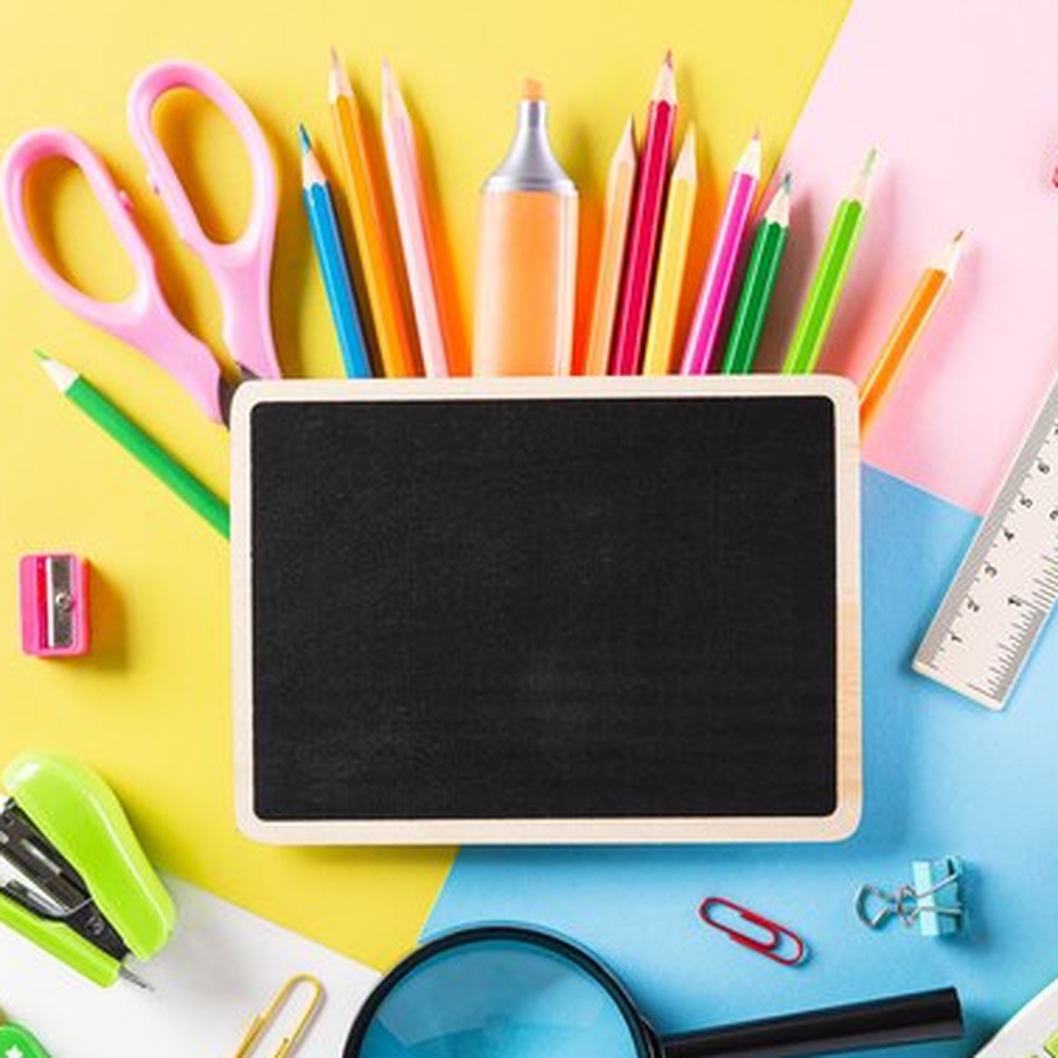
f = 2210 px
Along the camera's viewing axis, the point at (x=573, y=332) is 577mm out.
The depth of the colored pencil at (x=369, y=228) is 568mm.
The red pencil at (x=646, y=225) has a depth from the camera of 565mm.
